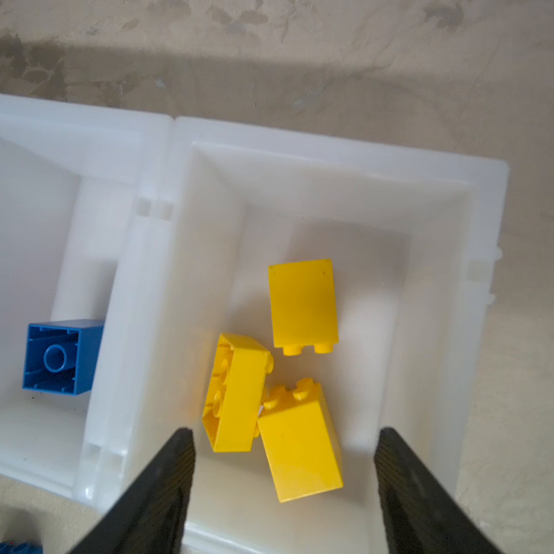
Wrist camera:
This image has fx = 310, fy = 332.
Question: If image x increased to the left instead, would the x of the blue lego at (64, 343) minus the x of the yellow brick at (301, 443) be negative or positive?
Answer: Positive.

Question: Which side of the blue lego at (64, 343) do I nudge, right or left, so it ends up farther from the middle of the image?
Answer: Right.

